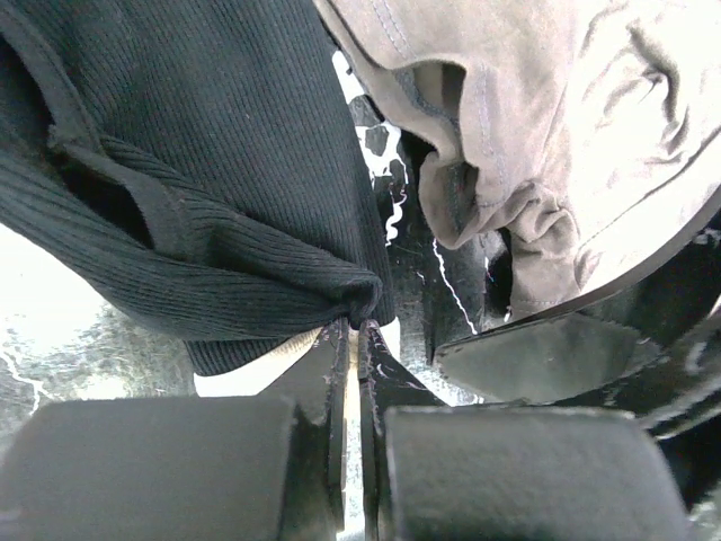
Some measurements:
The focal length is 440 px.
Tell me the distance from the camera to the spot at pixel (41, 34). about 104mm
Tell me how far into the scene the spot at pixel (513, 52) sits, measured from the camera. about 162mm
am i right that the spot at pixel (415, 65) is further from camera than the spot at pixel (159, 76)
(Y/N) Y
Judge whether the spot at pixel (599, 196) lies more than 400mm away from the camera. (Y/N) N
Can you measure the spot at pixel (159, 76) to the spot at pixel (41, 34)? about 26mm
